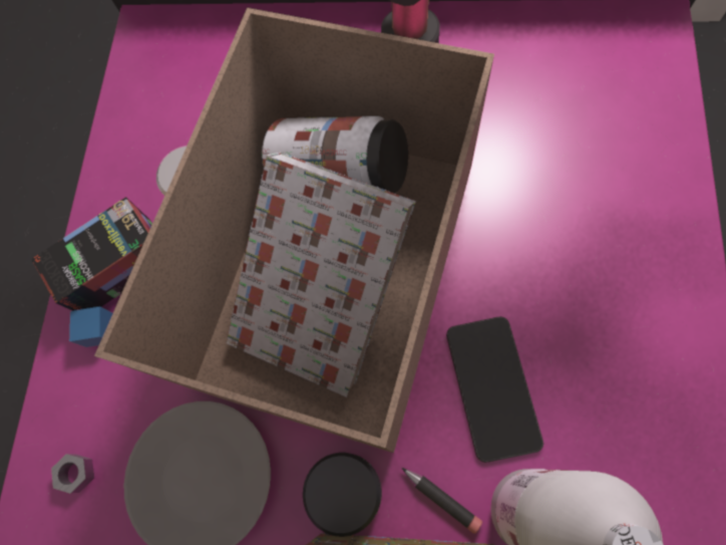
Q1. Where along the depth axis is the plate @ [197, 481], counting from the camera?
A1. 0.658 m

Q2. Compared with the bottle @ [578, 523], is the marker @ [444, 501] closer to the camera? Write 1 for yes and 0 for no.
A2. 0

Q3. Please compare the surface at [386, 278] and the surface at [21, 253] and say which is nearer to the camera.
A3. the surface at [386, 278]

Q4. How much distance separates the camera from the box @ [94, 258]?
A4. 0.687 m

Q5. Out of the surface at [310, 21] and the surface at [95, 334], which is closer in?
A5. the surface at [310, 21]

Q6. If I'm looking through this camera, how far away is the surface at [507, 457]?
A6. 0.636 m

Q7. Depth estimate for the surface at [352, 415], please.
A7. 0.669 m

